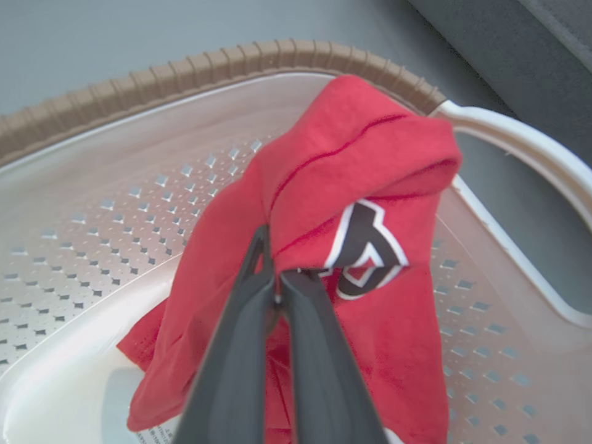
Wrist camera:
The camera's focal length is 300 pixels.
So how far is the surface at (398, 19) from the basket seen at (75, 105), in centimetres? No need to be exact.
43

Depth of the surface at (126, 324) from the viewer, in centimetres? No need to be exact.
20

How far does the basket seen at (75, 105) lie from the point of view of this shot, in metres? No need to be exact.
0.08

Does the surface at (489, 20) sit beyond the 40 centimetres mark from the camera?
No.

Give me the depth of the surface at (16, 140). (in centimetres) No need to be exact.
8

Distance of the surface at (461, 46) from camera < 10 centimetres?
No.

